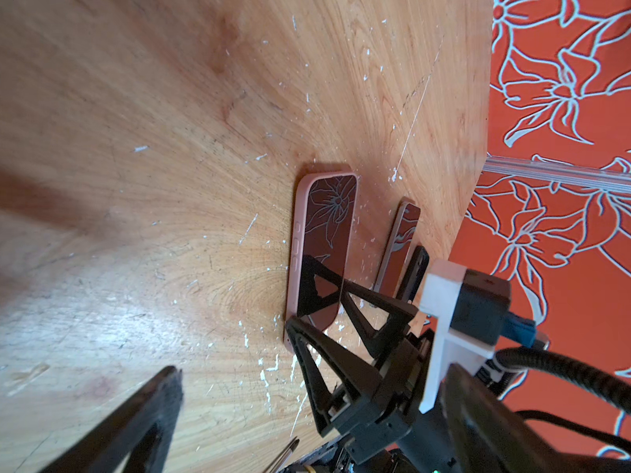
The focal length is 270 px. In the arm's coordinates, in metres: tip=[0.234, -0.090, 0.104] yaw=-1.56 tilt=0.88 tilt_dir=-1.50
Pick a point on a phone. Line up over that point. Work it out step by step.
Phone: pixel (327, 191)
Where the gripper would land: (184, 281)
Gap right in the image: about 0.117 m
Gap up in the image: about 0.024 m
Image right, in the arm's axes = (cos(yaw), sin(yaw)) = (cos(-1.56), sin(-1.56)) = (0.011, -1.000)
Image up, in the arm's axes = (-sin(yaw), cos(yaw)) = (1.000, 0.011)
Move = gap right * image right + gap up * image up = 0.117 * (0.011, -1.000) + 0.024 * (1.000, 0.011) = (0.025, -0.117) m
New position = tip + move = (0.234, -0.090) + (0.025, -0.117) = (0.259, -0.207) m
Distance to move = sqrt(0.025^2 + (-0.117)^2) = 0.120 m
Lined up already (within 0.02 m)? 0.120 >= 0.02, so no
